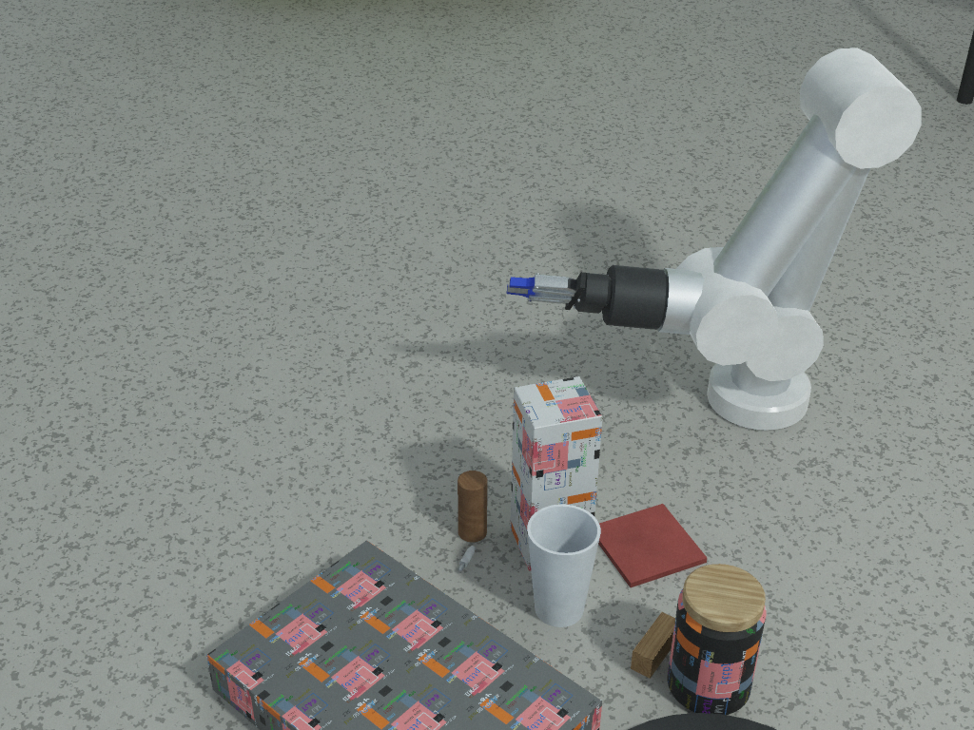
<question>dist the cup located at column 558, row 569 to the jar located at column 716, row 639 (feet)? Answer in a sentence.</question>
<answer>The jar located at column 716, row 639 lies at a distance from the cup located at column 558, row 569 of about 0.6 ft.</answer>
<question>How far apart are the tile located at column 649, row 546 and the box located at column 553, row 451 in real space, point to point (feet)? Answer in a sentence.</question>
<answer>The direct distance between the tile located at column 649, row 546 and the box located at column 553, row 451 works out to 0.6 ft.</answer>
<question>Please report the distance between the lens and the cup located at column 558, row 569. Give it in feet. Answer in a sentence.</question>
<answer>Along the camera's viewing axis, the cup located at column 558, row 569 is 4.0 ft out.</answer>
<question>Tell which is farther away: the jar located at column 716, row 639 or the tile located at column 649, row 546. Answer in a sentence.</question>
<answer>Depth comparison of the jar located at column 716, row 639 and the tile located at column 649, row 546: the farther is the tile.</answer>
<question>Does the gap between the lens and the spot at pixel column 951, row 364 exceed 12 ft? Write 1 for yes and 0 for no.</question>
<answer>0</answer>
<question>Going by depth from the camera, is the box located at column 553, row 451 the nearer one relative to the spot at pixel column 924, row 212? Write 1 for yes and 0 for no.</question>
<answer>1</answer>
